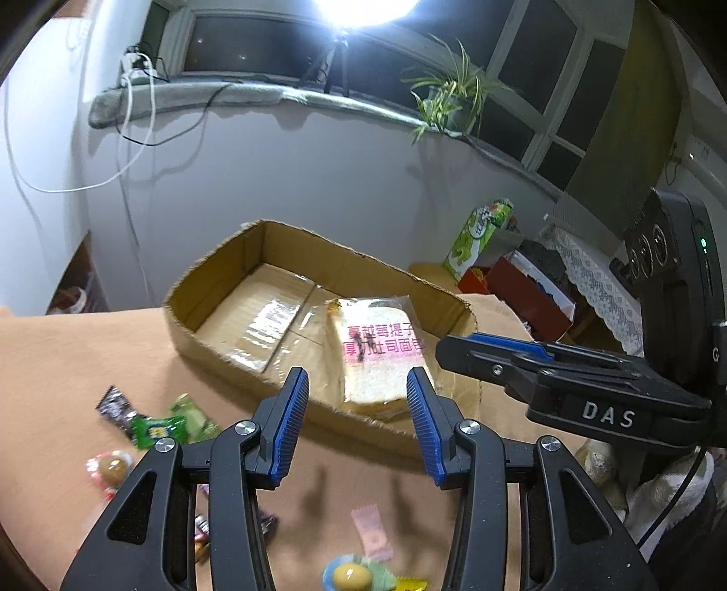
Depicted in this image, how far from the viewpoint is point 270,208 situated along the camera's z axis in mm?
609

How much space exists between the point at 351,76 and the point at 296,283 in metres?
0.513

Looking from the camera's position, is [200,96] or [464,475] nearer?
[464,475]

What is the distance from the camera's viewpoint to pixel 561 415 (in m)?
0.068

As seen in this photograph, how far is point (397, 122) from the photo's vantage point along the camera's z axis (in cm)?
54.8

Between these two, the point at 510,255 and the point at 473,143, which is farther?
the point at 510,255

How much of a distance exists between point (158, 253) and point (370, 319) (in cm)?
61.7

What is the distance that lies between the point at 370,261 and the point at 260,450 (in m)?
0.246

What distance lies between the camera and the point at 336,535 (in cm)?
15.2

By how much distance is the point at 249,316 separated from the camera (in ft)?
0.870

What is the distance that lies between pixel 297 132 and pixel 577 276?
116.5 cm

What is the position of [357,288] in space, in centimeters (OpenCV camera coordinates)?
(-0.2, -1.5, 31.8)

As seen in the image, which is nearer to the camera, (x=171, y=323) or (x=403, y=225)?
(x=171, y=323)

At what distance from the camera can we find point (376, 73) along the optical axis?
52.2 cm

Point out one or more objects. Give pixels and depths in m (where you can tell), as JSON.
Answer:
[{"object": "green carton", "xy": [477, 237], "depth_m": 0.831}, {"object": "plant", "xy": [450, 91], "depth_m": 0.492}, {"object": "wrapped toast bread pack", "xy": [377, 359], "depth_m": 0.234}, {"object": "open shallow cardboard box", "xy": [218, 273], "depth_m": 0.248}, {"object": "round jelly", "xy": [350, 575]}]

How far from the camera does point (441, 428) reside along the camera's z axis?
0.078 m

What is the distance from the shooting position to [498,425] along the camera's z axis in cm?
26.3

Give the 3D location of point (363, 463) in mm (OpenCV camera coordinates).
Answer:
(4, 133, 202)
